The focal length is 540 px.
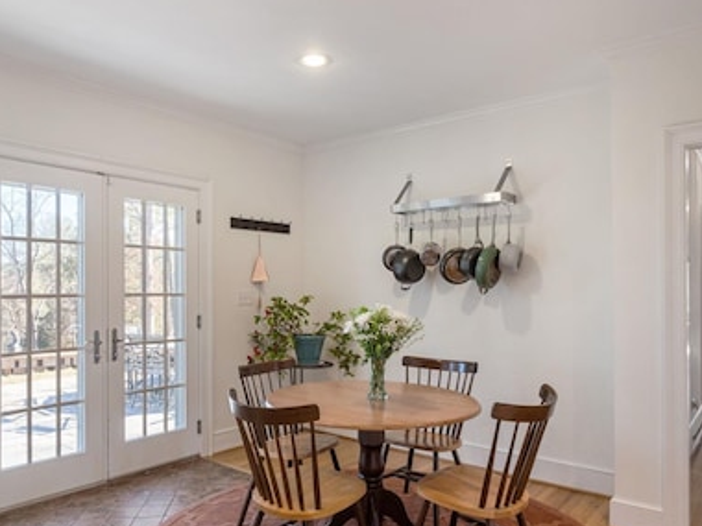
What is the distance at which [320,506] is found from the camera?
2.17 m

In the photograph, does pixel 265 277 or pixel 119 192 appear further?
pixel 265 277

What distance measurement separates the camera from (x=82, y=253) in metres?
3.69

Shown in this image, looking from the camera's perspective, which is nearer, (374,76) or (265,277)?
(374,76)

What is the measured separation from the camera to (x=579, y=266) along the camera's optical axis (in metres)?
3.62

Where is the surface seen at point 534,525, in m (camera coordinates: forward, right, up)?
(2.94, 1.06, -1.50)

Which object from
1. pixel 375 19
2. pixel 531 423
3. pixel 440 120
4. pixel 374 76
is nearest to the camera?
pixel 531 423

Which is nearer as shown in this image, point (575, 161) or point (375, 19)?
point (375, 19)

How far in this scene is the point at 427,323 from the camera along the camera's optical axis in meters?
4.36

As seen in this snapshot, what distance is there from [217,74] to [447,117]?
1.77m

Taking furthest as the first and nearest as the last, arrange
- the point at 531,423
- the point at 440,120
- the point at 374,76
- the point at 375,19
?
1. the point at 440,120
2. the point at 374,76
3. the point at 375,19
4. the point at 531,423

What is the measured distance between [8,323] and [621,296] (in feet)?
11.9

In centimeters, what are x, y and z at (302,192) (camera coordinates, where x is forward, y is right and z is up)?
(530, -46, 66)

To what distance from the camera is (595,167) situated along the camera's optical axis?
3.61m

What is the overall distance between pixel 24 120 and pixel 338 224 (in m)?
2.50

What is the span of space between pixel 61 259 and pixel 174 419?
1457 mm

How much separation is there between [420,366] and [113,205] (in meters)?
2.40

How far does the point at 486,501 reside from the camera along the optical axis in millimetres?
2180

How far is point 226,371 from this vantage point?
449cm

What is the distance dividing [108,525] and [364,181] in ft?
10.7

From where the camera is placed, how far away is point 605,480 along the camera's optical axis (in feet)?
11.2

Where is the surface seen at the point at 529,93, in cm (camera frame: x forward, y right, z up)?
(383, 124, 116)

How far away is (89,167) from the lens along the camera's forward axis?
3.75m
